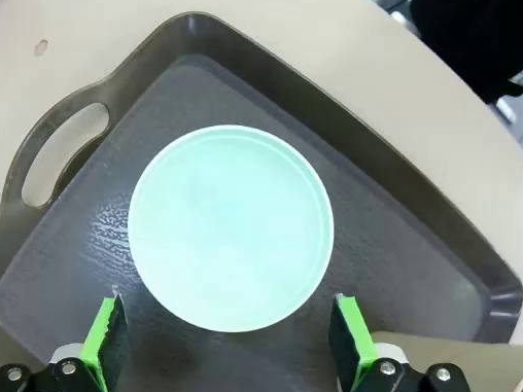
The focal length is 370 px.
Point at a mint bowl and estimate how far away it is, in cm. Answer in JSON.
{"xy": [230, 227], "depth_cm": 20.5}
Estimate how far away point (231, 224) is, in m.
0.206
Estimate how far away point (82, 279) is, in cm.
23.2
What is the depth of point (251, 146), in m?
0.205
